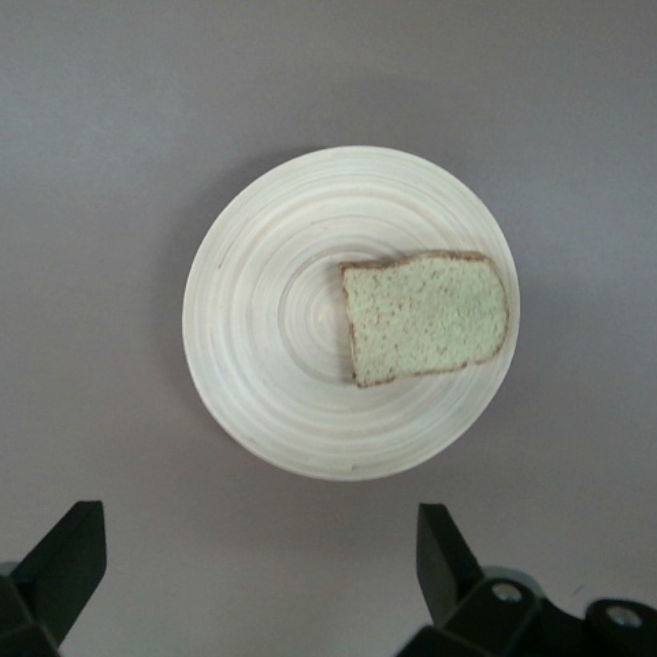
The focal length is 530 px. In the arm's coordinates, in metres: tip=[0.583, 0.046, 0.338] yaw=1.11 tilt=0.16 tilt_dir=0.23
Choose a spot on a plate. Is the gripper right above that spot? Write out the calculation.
Plate: pixel (263, 316)
Spot straight below the gripper: (245, 328)
Offset right in the picture ≈ 0.017 m
Offset up in the picture ≈ 0.009 m
Picture right, in the arm's axes = (cos(yaw), sin(yaw)) = (cos(1.11), sin(1.11)) = (0.445, 0.896)
Picture up, in the arm's axes = (-sin(yaw), cos(yaw)) = (-0.896, 0.445)
Move = offset right * picture right + offset up * picture up = 0.017 * (0.445, 0.896) + 0.009 * (-0.896, 0.445) = (0.000, 0.019) m
New position = tip + move = (0.583, 0.046) + (0.000, 0.019) = (0.583, 0.065) m
Distance to move = sqrt(0.000^2 + 0.019^2) = 0.019 m
Lined up (within 0.02 m)? 0.019 < 0.02, so yes
